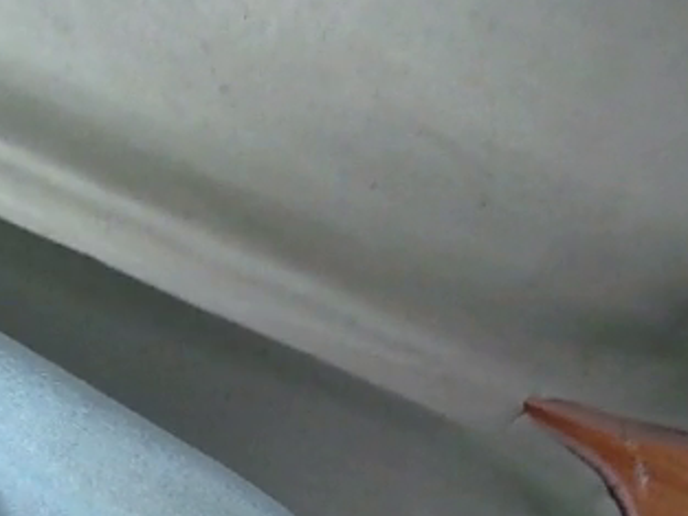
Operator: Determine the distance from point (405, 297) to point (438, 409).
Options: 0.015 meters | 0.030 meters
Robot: 0.015 meters
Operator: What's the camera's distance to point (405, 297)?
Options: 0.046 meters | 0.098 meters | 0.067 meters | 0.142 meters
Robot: 0.098 meters
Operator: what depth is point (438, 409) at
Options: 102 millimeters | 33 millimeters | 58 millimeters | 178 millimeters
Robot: 102 millimeters
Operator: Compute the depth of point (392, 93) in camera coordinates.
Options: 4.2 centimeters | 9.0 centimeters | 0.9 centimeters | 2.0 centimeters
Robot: 9.0 centimeters
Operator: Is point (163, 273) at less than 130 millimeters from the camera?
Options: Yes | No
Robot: Yes
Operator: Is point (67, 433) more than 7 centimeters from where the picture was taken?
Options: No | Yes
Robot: Yes
